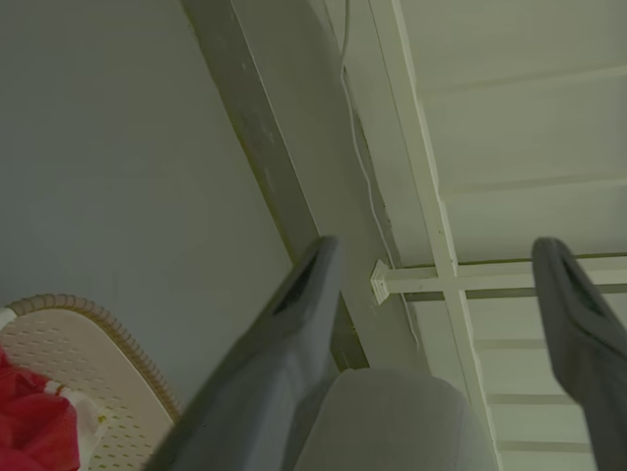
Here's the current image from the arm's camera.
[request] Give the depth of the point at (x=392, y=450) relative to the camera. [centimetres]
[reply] 62.0 centimetres
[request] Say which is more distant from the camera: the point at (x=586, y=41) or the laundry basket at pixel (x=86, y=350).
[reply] the point at (x=586, y=41)
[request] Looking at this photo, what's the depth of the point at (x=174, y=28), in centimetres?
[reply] 67.5 centimetres
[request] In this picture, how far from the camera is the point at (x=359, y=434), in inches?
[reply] 25.9 inches
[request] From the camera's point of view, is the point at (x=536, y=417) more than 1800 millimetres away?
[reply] no
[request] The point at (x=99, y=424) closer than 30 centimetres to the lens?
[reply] no
